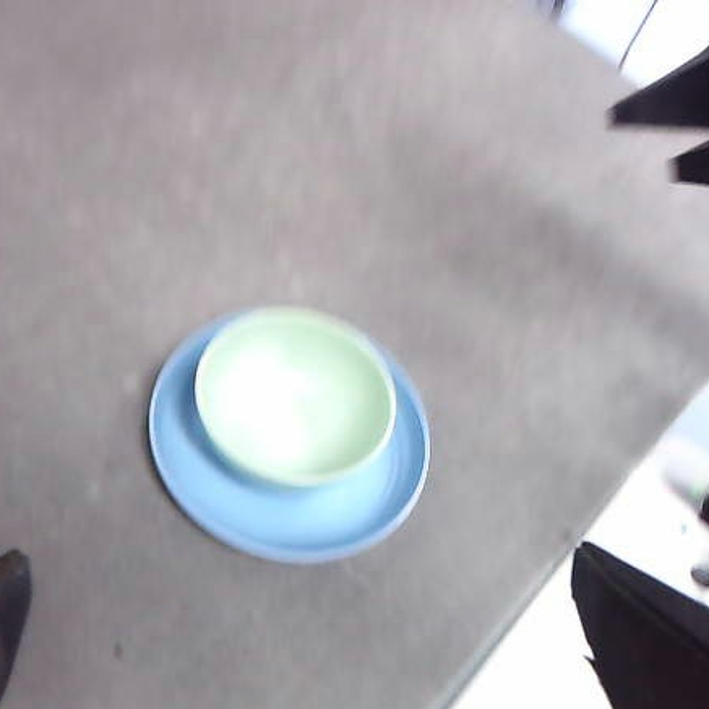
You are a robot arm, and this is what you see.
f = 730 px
Horizontally, the gripper falls on this side of the blue plate seen at (333, 519) in the photo: left
camera-frame move from the green bowl seen at (294, 385) to the blue plate seen at (333, 519): 3 centimeters right, 9 centimeters down and 5 centimeters back
